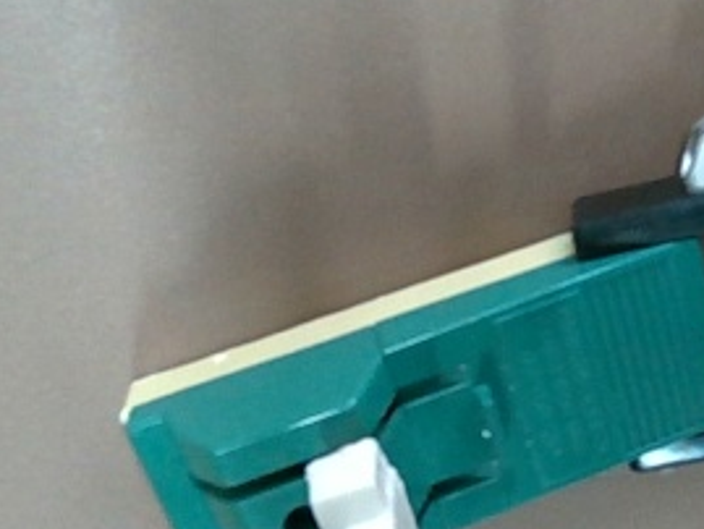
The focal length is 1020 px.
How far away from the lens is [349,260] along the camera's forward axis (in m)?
0.219

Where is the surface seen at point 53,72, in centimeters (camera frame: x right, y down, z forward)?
(-5.5, -3.6, 20.8)

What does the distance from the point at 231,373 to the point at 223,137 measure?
4.7 cm

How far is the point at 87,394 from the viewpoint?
0.735 ft

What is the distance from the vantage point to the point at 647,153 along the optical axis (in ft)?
0.707

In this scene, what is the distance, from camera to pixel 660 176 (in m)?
0.217

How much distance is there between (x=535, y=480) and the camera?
0.655ft

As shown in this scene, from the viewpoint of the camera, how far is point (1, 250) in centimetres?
21.6

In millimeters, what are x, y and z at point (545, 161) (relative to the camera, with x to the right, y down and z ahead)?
(42, -22, 215)

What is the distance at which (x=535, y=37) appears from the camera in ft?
0.685

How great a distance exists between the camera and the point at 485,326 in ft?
0.634

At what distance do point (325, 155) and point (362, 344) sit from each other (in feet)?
0.134

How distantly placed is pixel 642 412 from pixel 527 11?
85 millimetres

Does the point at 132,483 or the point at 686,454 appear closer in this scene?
the point at 686,454

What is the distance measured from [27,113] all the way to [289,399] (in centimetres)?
7.6

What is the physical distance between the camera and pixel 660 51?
210 mm

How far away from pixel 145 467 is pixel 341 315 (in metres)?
0.049

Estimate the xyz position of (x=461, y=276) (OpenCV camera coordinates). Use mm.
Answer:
(23, 3, 213)

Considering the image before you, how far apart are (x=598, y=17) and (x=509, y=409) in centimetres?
8.3
